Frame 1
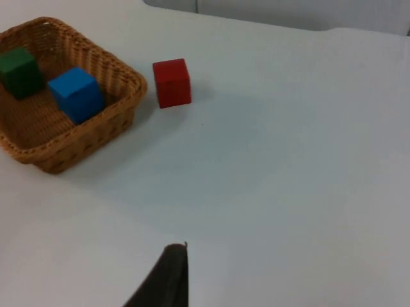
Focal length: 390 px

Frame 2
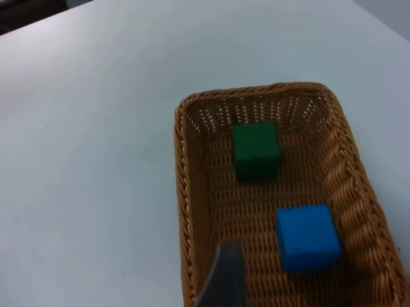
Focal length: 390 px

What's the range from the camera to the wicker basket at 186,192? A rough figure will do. ~41cm
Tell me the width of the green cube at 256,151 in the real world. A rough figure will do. ~5cm
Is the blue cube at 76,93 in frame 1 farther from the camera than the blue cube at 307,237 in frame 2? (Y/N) Y
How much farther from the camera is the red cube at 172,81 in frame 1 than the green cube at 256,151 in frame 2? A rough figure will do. 12cm
